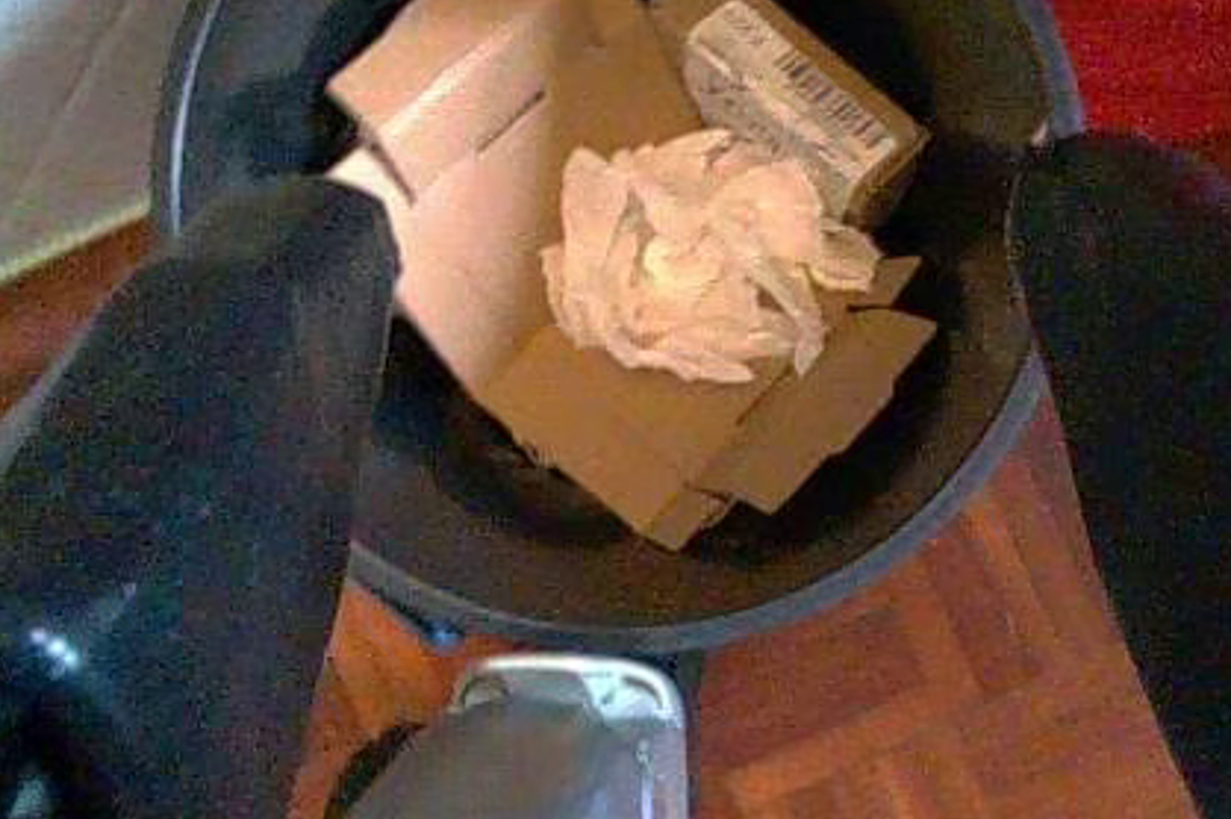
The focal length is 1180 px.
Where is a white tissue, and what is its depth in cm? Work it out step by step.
Pixel: (696, 245)
Opposite edges: (564, 219), (834, 291)
Size in the image = √((834 − 564)² + (291 − 219)²) = 279 px
Physical size ≈ 12.1 cm
Depth = focal length × physical size ÷ size in the image = 1180 × 12.1 ÷ 279 = 51.2 cm
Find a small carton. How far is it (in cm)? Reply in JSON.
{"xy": [528, 60], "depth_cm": 49.5}
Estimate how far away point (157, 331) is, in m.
0.067
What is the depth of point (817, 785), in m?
0.644
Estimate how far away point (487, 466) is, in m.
0.496
